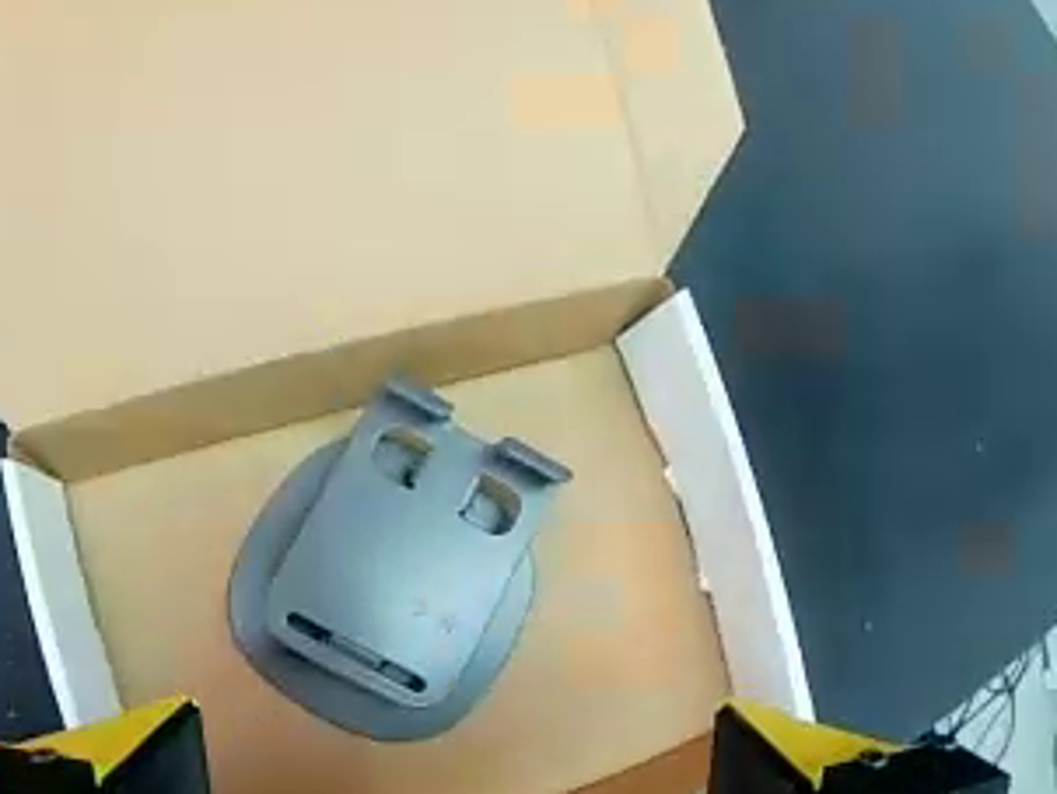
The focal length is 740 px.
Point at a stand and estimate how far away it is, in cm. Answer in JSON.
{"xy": [393, 589], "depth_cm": 19.5}
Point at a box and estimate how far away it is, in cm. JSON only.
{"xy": [715, 498], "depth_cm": 20.9}
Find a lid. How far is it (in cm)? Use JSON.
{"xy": [281, 78], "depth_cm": 17.2}
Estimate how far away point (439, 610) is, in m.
0.195
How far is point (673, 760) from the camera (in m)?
0.212
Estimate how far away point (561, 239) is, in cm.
19.6
